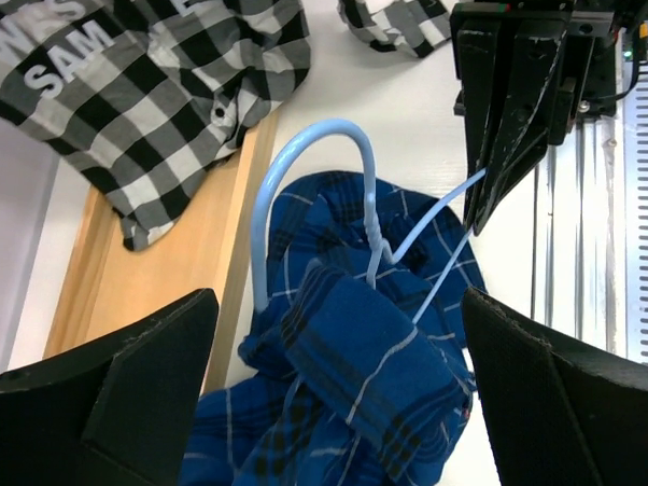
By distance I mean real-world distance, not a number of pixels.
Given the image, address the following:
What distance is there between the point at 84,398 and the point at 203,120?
523 mm

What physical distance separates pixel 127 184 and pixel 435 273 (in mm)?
430

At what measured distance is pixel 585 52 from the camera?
0.228 meters

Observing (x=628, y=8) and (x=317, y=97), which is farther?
(x=317, y=97)

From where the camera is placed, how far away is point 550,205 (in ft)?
1.547

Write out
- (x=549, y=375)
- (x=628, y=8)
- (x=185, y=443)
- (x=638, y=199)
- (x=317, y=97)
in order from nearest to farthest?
1. (x=549, y=375)
2. (x=185, y=443)
3. (x=628, y=8)
4. (x=638, y=199)
5. (x=317, y=97)

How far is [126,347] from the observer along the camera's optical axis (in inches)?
3.67

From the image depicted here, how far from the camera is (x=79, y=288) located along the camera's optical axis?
57.2 cm

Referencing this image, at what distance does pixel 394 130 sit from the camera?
1.773 feet

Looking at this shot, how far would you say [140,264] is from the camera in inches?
23.25

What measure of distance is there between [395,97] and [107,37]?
0.351 meters

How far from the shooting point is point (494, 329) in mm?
116

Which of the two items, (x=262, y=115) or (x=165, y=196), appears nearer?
(x=262, y=115)

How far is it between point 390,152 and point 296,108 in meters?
0.150

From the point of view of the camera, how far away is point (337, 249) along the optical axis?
1.514 feet

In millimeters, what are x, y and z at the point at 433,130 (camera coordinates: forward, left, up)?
(527, -138, 141)

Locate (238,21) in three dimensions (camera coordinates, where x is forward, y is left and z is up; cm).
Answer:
(51.2, 10.4, 27.0)
